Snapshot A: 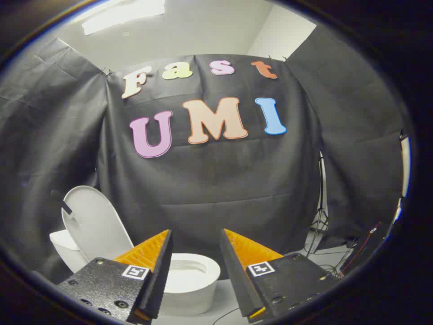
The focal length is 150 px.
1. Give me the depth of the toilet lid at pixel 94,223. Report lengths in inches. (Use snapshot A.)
approximately 15.2 inches
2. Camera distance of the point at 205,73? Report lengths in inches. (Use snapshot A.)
approximately 36.6 inches
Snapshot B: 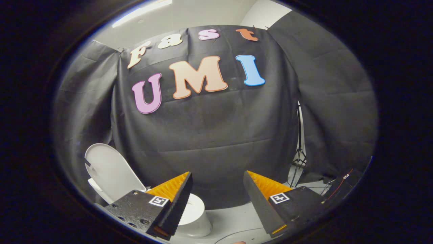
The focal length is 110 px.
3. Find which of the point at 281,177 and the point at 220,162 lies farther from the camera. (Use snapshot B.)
the point at 281,177
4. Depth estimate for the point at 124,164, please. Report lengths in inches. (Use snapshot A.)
approximately 30.7 inches
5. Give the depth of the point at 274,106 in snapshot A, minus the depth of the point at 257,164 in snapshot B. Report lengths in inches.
9.3 inches
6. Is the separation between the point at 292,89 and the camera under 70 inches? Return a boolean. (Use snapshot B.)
true
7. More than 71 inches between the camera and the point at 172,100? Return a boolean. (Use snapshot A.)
false
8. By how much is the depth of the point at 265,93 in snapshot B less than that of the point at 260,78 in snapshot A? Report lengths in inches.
12.1 inches
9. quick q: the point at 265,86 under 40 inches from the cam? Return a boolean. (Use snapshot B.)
true
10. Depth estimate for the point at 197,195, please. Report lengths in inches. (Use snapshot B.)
approximately 26.3 inches
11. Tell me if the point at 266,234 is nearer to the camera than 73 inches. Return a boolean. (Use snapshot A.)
true
